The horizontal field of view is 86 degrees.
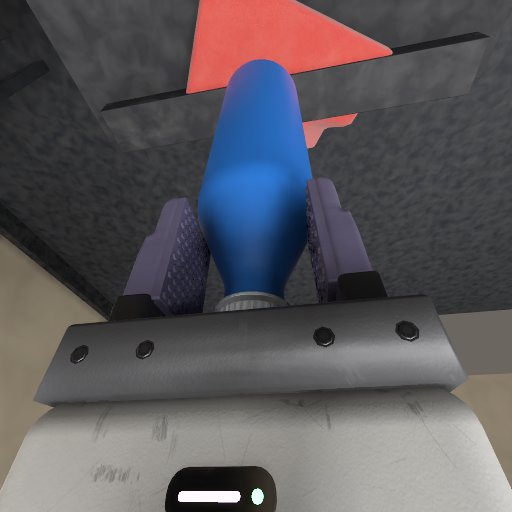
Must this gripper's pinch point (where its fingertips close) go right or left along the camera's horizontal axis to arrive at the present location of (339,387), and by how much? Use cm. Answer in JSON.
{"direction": "right", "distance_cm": 1.9}

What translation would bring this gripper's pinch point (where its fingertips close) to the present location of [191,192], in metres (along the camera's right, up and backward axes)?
(-0.335, 0.314, -1.291)

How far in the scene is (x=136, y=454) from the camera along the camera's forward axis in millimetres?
52

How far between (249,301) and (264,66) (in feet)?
0.666

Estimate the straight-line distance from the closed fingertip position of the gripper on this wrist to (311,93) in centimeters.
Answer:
50.2

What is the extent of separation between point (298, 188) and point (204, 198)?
46mm

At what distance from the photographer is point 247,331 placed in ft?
0.215

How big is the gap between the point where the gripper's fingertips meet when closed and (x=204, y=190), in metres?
0.029

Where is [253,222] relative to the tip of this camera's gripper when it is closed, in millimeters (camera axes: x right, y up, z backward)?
(1, -3, 14)

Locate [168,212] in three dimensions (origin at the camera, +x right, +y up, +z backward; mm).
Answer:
(-36, 18, -113)

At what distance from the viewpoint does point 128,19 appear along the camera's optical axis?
1.541 ft

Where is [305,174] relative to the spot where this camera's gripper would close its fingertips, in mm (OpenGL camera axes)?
(27, 24, -8)

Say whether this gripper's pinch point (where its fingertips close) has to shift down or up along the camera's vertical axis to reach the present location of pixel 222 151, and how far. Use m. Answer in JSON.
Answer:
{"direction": "up", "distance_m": 0.038}

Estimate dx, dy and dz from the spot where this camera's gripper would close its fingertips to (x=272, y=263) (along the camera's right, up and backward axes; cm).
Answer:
(0.9, -2.0, 1.7)

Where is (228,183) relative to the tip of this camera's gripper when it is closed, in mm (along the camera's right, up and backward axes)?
(-11, 16, 5)

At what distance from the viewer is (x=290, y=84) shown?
0.710 ft

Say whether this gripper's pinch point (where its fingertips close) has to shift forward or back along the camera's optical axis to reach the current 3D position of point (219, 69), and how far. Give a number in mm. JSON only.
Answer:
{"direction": "forward", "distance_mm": 366}

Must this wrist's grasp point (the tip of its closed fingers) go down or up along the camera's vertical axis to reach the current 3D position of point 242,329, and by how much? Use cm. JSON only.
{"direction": "down", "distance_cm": 3.5}

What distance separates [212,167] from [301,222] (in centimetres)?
5.5

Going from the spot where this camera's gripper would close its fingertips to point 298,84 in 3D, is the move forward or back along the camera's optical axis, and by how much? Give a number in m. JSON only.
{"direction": "forward", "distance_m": 0.380}
